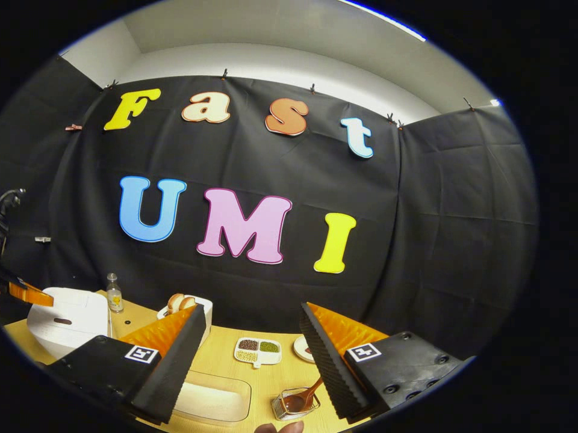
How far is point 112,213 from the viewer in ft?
1.943

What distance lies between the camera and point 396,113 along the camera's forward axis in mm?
1077

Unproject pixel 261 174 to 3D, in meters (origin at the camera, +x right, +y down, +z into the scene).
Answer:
(-0.114, -0.205, 0.798)

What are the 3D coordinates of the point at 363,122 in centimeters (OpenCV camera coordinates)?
(47.1, -61.6, 96.3)

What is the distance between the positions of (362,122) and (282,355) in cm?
132.2

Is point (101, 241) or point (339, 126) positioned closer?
point (101, 241)

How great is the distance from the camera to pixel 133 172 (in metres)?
0.636

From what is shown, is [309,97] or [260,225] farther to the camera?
[309,97]

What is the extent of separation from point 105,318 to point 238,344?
0.448 metres

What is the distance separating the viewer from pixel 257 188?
0.791 m

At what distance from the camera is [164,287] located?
2.198ft

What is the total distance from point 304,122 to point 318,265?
778 millimetres

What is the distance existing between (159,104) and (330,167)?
94.5 centimetres

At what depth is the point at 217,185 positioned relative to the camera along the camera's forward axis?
2.486 ft

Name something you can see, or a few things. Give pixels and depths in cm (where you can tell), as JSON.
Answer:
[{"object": "table", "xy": [221, 361], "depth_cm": 40.7}, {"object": "clear rice container", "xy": [212, 400]}, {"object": "wire chopstick holder", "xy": [280, 408]}]

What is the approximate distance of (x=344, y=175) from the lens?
0.900 m

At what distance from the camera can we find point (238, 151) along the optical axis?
0.782 metres
